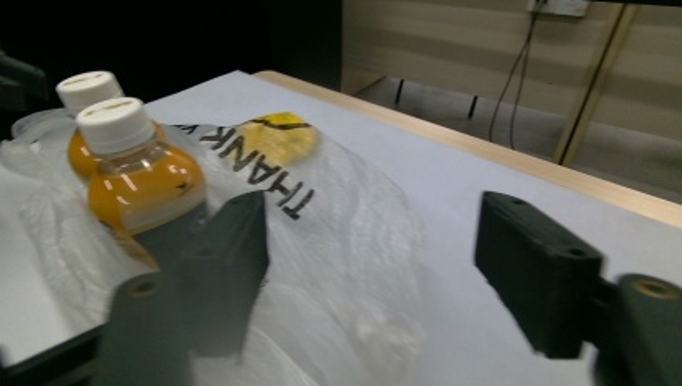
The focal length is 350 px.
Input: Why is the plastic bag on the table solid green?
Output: The bag isn't green; it is a translucent whitish bag with black lettering and a yellow print.
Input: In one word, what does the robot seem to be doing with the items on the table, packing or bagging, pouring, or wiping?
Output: Bagging
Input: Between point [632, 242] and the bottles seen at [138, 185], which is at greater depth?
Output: Point [632, 242]
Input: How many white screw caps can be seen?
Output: Two
